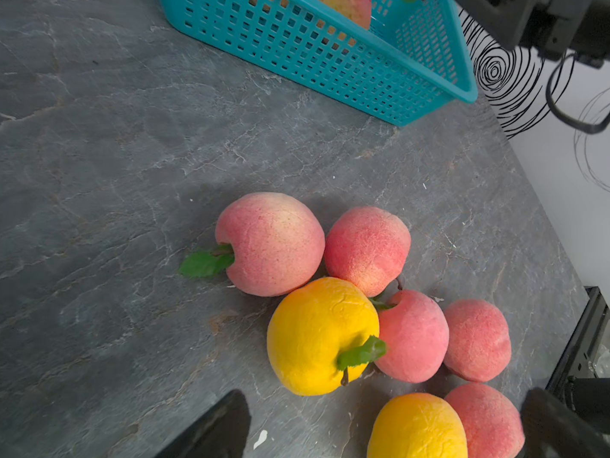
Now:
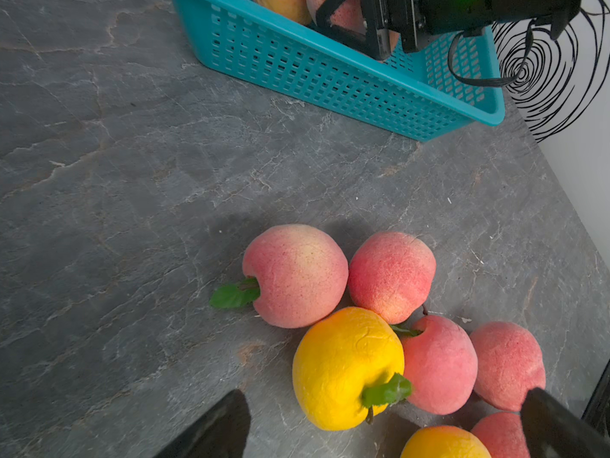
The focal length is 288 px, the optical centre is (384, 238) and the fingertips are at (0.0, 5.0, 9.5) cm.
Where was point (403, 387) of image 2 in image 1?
[378, 347]
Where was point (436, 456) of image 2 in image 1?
[408, 418]
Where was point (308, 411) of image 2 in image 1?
[283, 375]
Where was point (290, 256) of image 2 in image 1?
[266, 220]
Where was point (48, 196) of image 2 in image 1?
out of view
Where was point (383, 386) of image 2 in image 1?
[359, 349]
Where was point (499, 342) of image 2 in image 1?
[470, 316]
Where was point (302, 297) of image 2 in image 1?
[278, 262]
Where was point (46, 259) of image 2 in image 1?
out of view
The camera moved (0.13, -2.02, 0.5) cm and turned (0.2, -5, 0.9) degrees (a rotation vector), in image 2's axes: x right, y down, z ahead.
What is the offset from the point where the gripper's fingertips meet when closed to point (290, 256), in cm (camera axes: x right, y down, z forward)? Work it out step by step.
Match in image 1: (266, 220)
Lens distortion: small, but non-square pixels can throw off triangulation
Depth by eye ≈ 19.1 cm
Right of the camera = (x - centre x) · depth / focal length = (290 - 384) · 19.1 / 288 = -6.2 cm
Down from the camera = (y - centre y) · depth / focal length = (256 - 238) · 19.1 / 288 = 1.2 cm
Offset = (right, down, depth) - fingertips = (-6.2, 1.2, 19.1) - (0.0, 5.0, 9.5) = (-6.2, -3.8, 9.6) cm
Is that point where the fingertips would close? no
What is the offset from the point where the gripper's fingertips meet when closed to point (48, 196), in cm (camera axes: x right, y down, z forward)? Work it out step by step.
Match in image 1: out of view, so can't triangulate
Depth by eye ≈ 19.1 cm
Right of the camera ≈ -22.4 cm
Down from the camera ≈ -2.6 cm
Offset = (right, down, depth) - fingertips = (-22.4, -2.6, 19.1) - (0.0, 5.0, 9.5) = (-22.4, -7.6, 9.6) cm
Is that point where the fingertips would close? no
